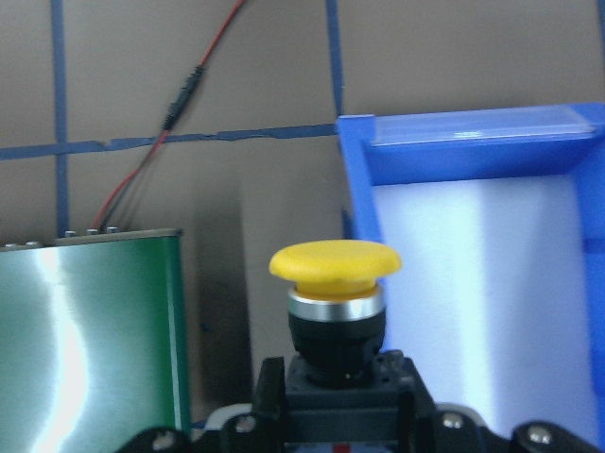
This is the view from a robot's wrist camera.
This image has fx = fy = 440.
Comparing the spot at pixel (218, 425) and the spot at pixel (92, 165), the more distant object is the spot at pixel (92, 165).
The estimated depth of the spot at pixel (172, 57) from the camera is 377 mm.
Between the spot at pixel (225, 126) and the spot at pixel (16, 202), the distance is 187 mm.
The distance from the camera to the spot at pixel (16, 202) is 369 mm.
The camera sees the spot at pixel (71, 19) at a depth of 378 mm.
